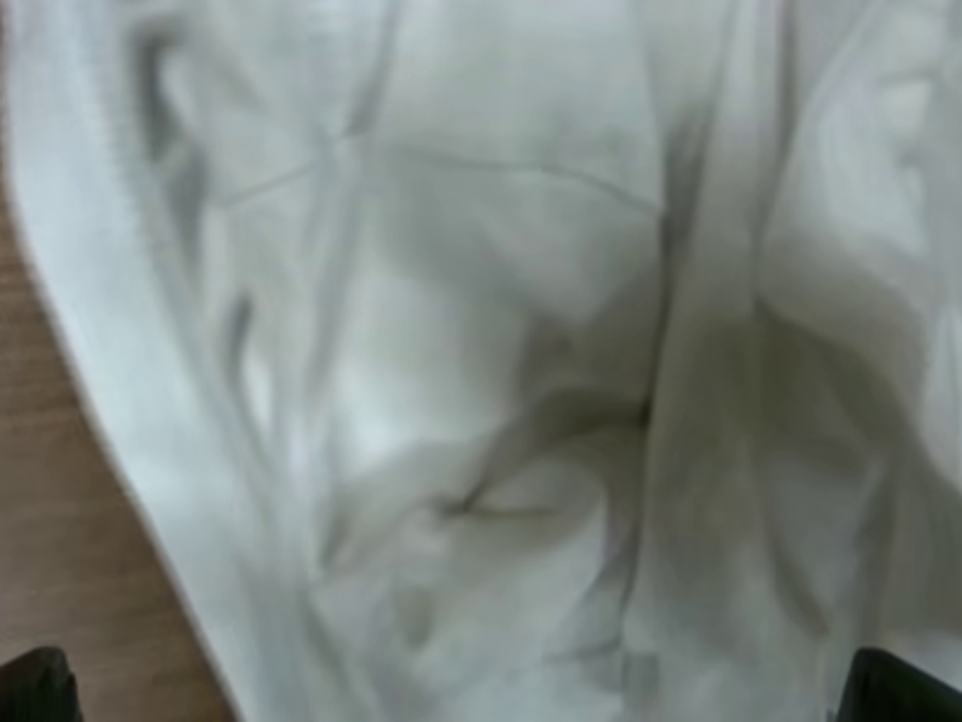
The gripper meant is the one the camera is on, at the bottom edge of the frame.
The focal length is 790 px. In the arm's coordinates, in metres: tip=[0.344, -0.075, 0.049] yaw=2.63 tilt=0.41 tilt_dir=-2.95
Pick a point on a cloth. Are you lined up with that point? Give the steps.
Cloth: at (601, 297)
Where the gripper would land: (358, 523)
Gap right in the image: about 0.050 m
Gap up in the image: about 0.043 m
Image right, in the arm's axes = (cos(yaw), sin(yaw)) = (cos(2.63), sin(2.63)) = (-0.872, 0.490)
Image up, in the arm's axes = (-sin(yaw), cos(yaw)) = (-0.490, -0.872)
Move = gap right * image right + gap up * image up = 0.050 * (-0.872, 0.490) + 0.043 * (-0.490, -0.872) = (-0.065, -0.013) m
Target = tip + move = (0.344, -0.075) + (-0.065, -0.013) = (0.279, -0.088) m
Distance to move = sqrt((-0.065)^2 + (-0.013)^2) = 0.066 m
Lined up (within 0.02 m)? 0.066 >= 0.02, so no
